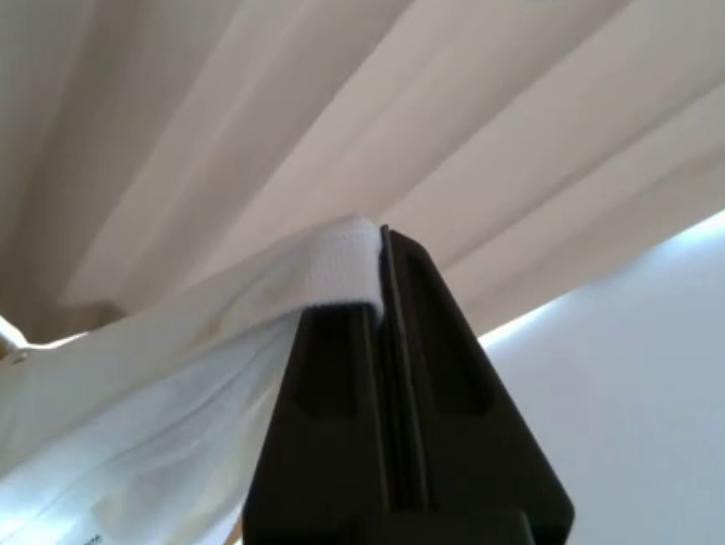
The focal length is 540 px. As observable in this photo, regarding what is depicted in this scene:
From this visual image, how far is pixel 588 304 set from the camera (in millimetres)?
1013

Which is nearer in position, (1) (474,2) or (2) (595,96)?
(1) (474,2)

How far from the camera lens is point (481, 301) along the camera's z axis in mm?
1093

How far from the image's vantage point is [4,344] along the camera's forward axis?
113.5cm

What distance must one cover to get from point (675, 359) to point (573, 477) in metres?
0.258

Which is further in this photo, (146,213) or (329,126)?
(146,213)

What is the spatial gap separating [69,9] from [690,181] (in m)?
0.865

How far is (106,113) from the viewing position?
0.708 metres

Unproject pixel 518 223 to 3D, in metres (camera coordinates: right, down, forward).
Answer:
(0.248, -0.078, 0.895)

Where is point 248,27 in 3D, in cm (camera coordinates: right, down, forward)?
(-12.7, -27.0, 59.4)

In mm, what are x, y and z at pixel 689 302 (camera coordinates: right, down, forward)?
(506, 47, 876)

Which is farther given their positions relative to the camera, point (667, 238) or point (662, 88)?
point (667, 238)

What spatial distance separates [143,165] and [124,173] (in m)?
0.040

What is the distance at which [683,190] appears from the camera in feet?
2.748

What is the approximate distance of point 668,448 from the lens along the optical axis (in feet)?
2.776

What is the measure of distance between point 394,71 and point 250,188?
28.5 centimetres

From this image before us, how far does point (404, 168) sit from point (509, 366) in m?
0.533

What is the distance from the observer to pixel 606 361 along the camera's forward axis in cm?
95.9

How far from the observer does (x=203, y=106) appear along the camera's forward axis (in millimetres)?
684

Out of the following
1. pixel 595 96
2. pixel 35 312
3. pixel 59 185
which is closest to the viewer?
pixel 595 96

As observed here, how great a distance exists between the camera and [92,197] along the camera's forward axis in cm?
81.6

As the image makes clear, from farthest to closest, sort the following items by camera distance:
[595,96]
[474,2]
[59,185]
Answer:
[59,185] → [595,96] → [474,2]

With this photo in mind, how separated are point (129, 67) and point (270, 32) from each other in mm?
188
